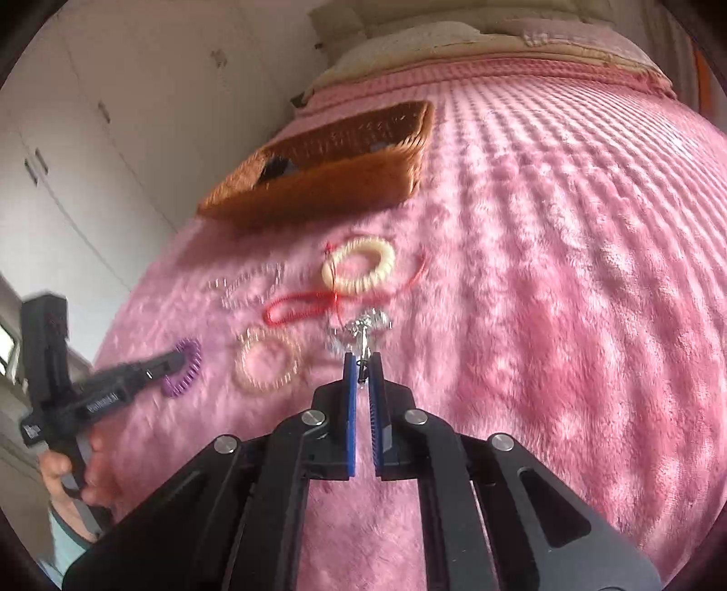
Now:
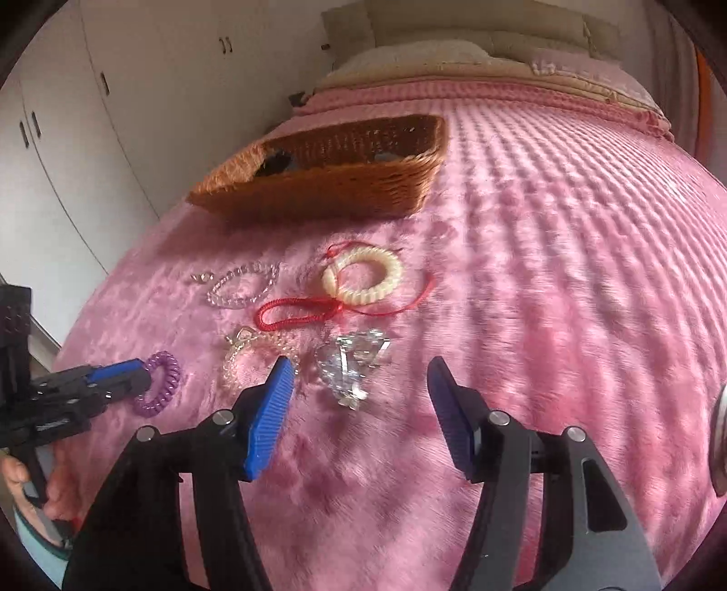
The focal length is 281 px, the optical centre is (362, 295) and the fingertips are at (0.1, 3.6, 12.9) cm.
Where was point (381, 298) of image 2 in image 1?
[375, 285]
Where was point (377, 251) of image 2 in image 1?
[372, 241]
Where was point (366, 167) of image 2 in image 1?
[356, 161]
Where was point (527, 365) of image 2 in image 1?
[520, 339]
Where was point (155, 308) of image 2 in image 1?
[176, 318]
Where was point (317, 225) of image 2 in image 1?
[317, 222]
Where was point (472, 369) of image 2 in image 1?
[462, 348]
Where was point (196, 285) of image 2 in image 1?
[211, 292]
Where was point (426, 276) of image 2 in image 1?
[418, 260]
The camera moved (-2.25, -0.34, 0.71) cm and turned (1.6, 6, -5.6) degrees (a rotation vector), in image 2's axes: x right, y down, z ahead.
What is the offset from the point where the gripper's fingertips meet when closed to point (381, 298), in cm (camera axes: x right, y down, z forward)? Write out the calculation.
Same point in image 1: (375, 285)
Lens distortion: small
Corrected for the turn = (375, 285) rotated by (-1.6, -6, 5.6) degrees = (346, 293)
Disparity in x = 346 - 381 = -35 px
Pixels from centre = 346 - 362 = -16 px
Depth = (focal length * move right - pixels from centre * move ahead) / disparity = (281 * (-2.25) - (-16) * 0.71) / (-35) = (-632.25 - (-11.36)) / (-35) = -620.89 / (-35) = 17.7 cm
Right of the camera = (x - centre x) * depth / focal length = (381 - 362) * 17.7 / 281 = 1.2 cm
Down from the camera = (y - centre y) * depth / focal length = (298 - 295) * 17.7 / 281 = 0.2 cm
Offset = (right, down, depth) - fingertips = (1.2, 0.2, 17.7) - (0.1, 3.6, 12.9) = (1.1, -3.4, 4.8) cm
If I closed now, would that point be between the fingertips? no
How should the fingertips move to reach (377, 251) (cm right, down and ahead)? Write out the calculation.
Same point in image 1: (372, 241)
Lens distortion: small
Corrected for the turn = (372, 241) rotated by (-1.6, -6, 5.6) degrees = (347, 249)
Disparity in x = 347 - 377 = -30 px
Pixels from centre = 347 - 362 = -15 px
Depth = (focal length * move right - pixels from centre * move ahead) / disparity = (281 * (-2.25) - (-15) * 0.71) / (-30) = (-632.25 - (-10.65)) / (-30) = -621.6 / (-30) = 20.7 cm
Right of the camera = (x - centre x) * depth / focal length = (377 - 362) * 20.7 / 281 = 1.1 cm
Down from the camera = (y - centre y) * depth / focal length = (251 - 295) * 20.7 / 281 = -3.2 cm
Offset = (right, down, depth) - fingertips = (1.1, -3.2, 20.7) - (0.1, 3.6, 12.9) = (1.0, -6.8, 7.8) cm
If I closed now, would that point be between the fingertips? no
